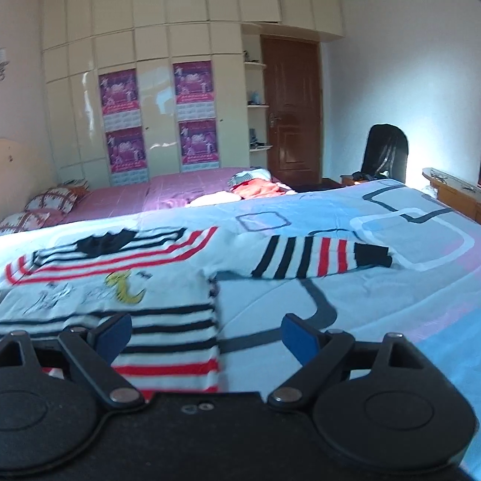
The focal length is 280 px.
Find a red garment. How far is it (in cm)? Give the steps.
Location: (256, 187)
Edge pixels: (231, 190), (279, 186)
Apparent span = √((279 - 231)² + (190 - 186)²) = 48 px
True span ≈ 28.8 cm
Depth = focal length × true span / apparent span = 280 × 28.8 / 48 = 168.0 cm
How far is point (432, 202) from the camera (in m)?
0.608
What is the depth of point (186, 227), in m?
0.619
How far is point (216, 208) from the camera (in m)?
0.737
